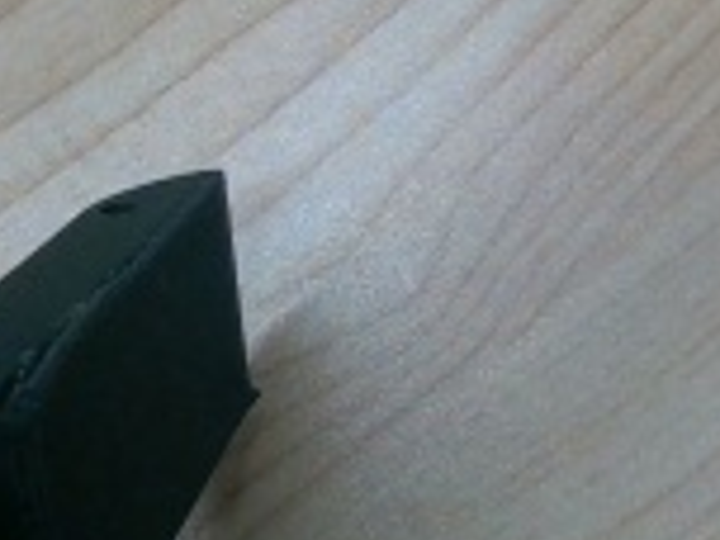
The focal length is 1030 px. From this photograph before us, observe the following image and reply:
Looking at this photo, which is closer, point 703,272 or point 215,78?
point 703,272

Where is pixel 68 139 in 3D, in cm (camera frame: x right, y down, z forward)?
(-3.2, -1.5, 12.3)

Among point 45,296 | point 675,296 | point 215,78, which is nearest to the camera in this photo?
point 45,296

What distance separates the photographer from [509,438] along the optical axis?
0.100 m

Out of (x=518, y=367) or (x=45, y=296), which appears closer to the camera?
(x=45, y=296)

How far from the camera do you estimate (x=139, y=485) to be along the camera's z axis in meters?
0.076

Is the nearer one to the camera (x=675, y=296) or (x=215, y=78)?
(x=675, y=296)

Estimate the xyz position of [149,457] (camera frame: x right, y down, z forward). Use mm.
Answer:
(-14, 13, 77)

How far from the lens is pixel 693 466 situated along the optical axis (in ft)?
0.314

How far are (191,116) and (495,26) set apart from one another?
3.6 cm

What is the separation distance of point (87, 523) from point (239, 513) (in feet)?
0.111

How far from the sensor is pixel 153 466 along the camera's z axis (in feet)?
0.256

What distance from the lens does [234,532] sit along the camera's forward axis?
0.333 ft

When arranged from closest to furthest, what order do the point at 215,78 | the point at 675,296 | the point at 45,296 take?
the point at 45,296 → the point at 675,296 → the point at 215,78

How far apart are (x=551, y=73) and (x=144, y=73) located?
0.047 metres

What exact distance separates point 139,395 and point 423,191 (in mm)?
46

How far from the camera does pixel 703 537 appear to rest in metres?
0.093

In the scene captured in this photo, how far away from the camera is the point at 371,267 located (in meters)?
0.110

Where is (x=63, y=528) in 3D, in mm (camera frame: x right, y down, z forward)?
(-17, 15, 67)

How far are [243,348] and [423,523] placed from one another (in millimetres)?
24

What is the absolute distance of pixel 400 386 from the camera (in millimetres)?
104

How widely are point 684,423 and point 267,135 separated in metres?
0.056

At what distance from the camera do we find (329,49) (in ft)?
0.402
